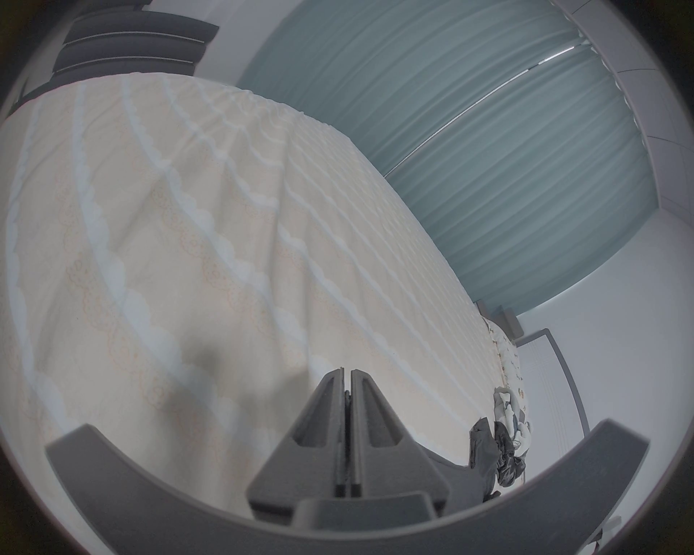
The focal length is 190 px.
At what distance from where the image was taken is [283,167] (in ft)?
0.842

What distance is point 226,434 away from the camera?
0.074m

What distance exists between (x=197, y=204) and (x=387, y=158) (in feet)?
4.236

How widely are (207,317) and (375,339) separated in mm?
173

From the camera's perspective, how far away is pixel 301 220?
22.5cm

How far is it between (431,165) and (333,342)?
1.314 m

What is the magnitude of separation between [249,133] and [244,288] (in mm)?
277

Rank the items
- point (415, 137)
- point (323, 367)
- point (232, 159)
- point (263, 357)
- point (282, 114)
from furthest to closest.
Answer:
1. point (415, 137)
2. point (282, 114)
3. point (232, 159)
4. point (323, 367)
5. point (263, 357)

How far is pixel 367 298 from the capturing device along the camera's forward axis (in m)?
0.242

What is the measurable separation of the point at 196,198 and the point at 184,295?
0.090m

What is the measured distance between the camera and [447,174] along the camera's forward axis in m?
1.044

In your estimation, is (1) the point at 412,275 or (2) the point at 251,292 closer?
(2) the point at 251,292

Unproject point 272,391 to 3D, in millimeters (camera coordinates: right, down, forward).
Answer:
(-49, 76, 108)

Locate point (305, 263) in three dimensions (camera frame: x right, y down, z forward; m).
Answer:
(-0.042, -0.015, 0.193)

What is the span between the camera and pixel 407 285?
366mm

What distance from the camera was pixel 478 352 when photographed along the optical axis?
59.7 centimetres

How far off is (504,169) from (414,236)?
3.221 feet

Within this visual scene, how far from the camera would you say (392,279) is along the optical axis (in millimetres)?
330

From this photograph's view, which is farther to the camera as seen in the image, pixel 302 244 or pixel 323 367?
pixel 302 244

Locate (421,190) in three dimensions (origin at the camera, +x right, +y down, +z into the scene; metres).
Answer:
(0.509, -0.594, 1.153)

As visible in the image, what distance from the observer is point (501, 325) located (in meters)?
1.346

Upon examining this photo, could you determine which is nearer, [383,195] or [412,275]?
[412,275]

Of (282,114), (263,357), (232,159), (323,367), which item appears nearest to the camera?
(263,357)
